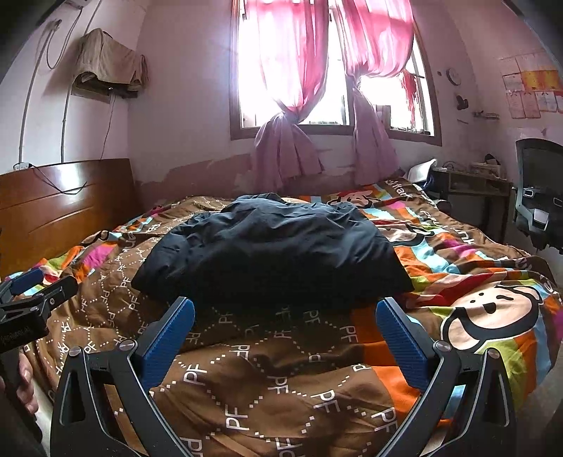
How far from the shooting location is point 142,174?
57.69 inches

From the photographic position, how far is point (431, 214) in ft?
3.136

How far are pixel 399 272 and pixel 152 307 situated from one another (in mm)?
478

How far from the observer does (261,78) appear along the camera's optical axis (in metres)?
1.199

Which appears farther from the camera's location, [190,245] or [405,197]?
[405,197]

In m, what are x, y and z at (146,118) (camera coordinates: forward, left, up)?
(1.322, 1.112, 0.964)

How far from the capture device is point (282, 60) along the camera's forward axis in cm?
117.8

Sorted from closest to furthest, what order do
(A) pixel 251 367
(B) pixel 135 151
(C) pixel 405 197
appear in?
(A) pixel 251 367 → (C) pixel 405 197 → (B) pixel 135 151

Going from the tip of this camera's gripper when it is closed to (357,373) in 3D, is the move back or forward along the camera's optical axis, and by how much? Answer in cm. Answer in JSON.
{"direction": "forward", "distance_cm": 7.9}

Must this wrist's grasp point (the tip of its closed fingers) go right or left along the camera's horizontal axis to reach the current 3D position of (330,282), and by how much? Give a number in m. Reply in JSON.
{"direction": "right", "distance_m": 0.075}

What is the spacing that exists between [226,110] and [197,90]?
320mm

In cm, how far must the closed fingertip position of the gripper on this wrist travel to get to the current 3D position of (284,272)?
21.3

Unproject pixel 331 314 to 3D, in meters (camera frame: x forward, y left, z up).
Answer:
(0.339, -0.082, -0.132)

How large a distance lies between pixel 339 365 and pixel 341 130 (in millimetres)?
1553

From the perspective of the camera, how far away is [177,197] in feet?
5.055

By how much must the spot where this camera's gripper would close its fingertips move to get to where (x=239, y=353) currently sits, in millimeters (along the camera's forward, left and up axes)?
(114, 55, -114)

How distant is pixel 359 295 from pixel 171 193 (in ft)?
5.315

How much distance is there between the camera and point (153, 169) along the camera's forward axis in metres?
1.463

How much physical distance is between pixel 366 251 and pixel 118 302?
20.56 inches

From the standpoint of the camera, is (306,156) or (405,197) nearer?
(405,197)

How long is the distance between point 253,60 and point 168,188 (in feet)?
3.960

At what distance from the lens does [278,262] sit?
0.343m

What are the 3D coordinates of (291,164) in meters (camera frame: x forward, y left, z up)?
(1.398, -0.065, 0.479)

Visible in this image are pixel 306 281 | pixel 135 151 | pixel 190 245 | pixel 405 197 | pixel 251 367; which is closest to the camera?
pixel 251 367

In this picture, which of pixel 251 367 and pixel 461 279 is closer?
pixel 251 367

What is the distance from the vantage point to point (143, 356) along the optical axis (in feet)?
0.200

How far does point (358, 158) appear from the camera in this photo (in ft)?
4.654
